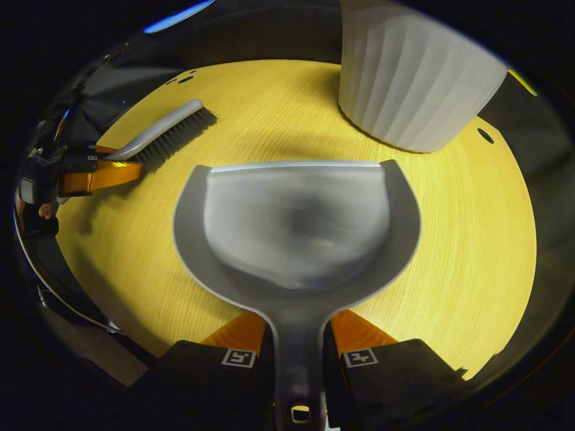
Which one is less deep in the scene, the spot at 269,264 or the spot at 263,302?
1: the spot at 263,302
2: the spot at 269,264
1
Is the spot at 238,187 more distant from the camera than 7 centimeters?
1: Yes
2: No
1
From the camera's point of view, which is nearer: the spot at 227,129 or the spot at 359,167?
1: the spot at 359,167
2: the spot at 227,129
1
Could you estimate how far the spot at 199,91 is from the camera?
1: 48.4 centimeters
2: 29.5 centimeters
2
Checking: how far is the spot at 377,205 from my camera right now?
1: 34.1 centimeters
2: 11.8 centimeters
3: 23.9 centimeters
4: 16.8 centimeters
4
Give an estimate of the distance between the spot at 377,205 and the spot at 269,264.
1: 3.9 centimeters
2: 11.7 centimeters
3: 5.6 centimeters
4: 8.1 centimeters
2
